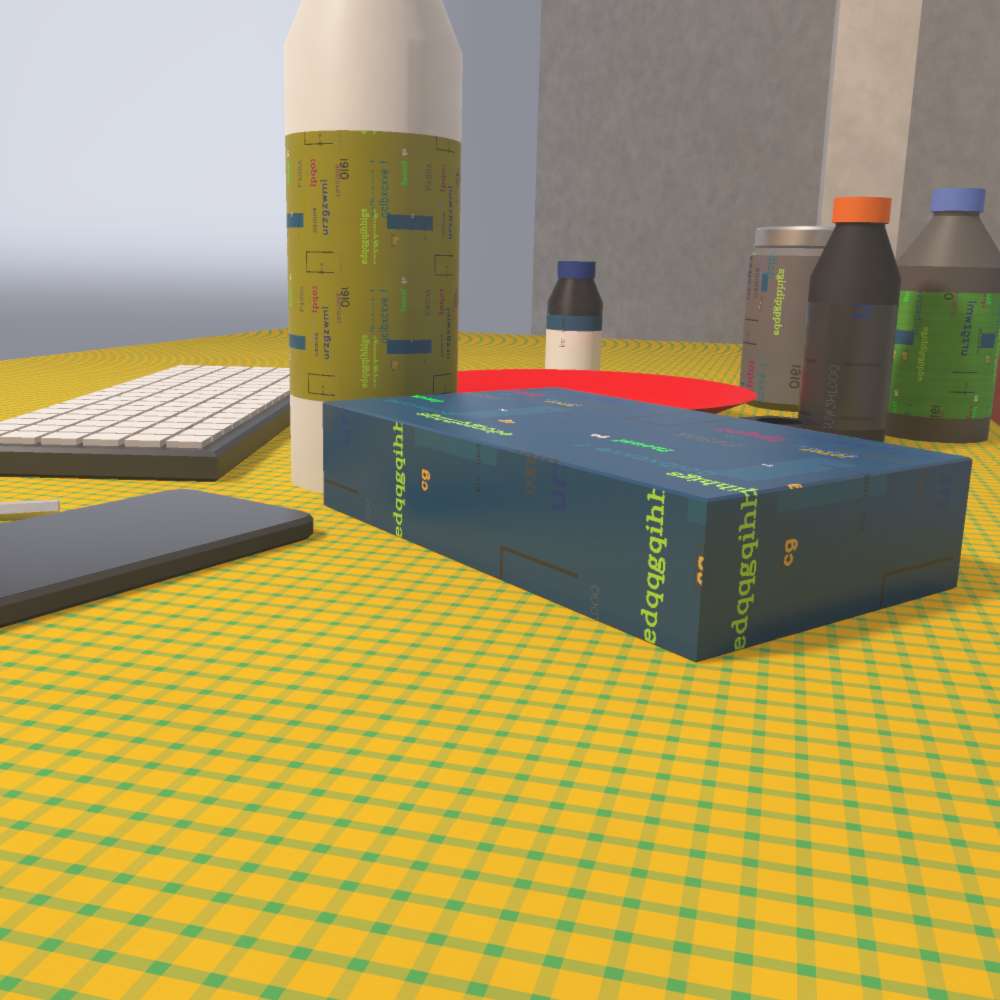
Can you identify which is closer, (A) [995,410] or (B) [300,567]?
(B) [300,567]

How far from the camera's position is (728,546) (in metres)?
0.27

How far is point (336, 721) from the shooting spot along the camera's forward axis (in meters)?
0.23

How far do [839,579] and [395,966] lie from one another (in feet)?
0.63

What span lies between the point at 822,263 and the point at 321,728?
44.7 centimetres

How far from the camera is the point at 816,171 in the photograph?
4.58 m

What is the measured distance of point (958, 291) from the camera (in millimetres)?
621

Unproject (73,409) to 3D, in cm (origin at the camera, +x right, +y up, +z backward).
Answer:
(-23.1, 4.9, -57.2)

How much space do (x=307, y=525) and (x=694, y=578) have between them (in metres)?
0.16

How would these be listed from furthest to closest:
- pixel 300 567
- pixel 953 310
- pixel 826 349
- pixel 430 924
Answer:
pixel 953 310 → pixel 826 349 → pixel 300 567 → pixel 430 924

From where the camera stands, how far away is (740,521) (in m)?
0.27

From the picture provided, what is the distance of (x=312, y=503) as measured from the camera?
0.44 metres

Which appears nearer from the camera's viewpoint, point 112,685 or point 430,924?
point 430,924

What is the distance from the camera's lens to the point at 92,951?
0.15 m

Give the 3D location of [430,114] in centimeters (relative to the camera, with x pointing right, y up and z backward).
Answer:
(-2.8, 15.7, -43.1)

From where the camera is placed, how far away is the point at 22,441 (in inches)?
18.89

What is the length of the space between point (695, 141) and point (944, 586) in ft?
16.89
